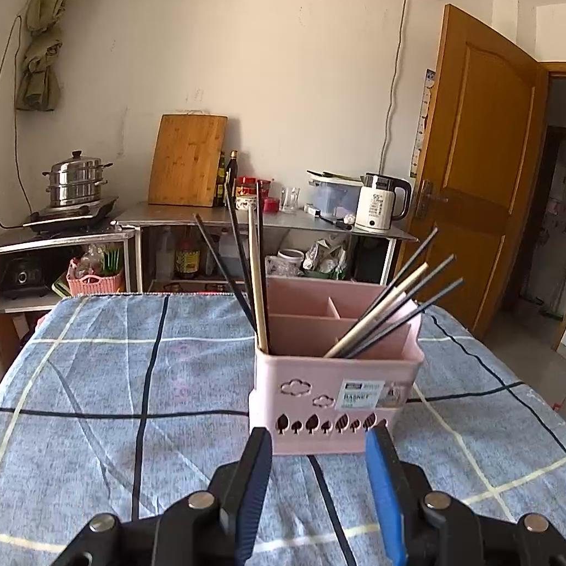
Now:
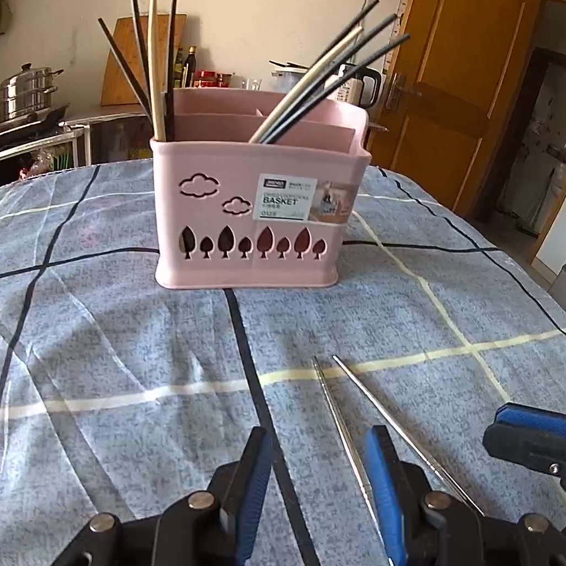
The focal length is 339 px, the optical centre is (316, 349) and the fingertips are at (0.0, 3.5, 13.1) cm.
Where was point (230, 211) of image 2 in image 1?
[318, 404]
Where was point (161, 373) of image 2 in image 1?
[273, 529]
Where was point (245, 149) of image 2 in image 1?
[332, 364]
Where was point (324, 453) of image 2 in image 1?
out of view
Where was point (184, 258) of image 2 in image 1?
[278, 434]
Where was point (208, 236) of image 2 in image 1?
[299, 420]
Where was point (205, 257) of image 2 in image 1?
[294, 433]
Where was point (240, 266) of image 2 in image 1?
[321, 439]
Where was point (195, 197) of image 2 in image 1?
[291, 395]
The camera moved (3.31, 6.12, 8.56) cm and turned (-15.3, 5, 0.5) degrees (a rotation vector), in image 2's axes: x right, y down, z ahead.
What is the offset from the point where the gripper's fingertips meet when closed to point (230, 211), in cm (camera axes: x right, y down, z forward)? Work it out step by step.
In image 1: (318, 404)
Lens distortion: too large to triangulate
Depth by eye ~ 20.8 cm
Right of the camera ~ -5.7 cm
Down from the camera ~ -9.2 cm
From the fingertips = (right, down, depth) - fingertips = (-5.7, -9.2, 20.8) - (0.0, 3.5, 13.1) = (-5.7, -12.7, 7.7) cm
Between the fingers? no
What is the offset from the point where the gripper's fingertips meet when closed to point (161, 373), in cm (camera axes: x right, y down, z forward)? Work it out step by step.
In image 1: (273, 529)
Lens distortion: too large to triangulate
Depth by eye ~ 17.5 cm
Right of the camera ~ -8.7 cm
Down from the camera ~ 1.3 cm
From the fingertips = (right, down, depth) - fingertips = (-8.7, 1.3, 17.5) - (0.0, 3.5, 13.1) = (-8.7, -2.2, 4.4) cm
Between the fingers? no
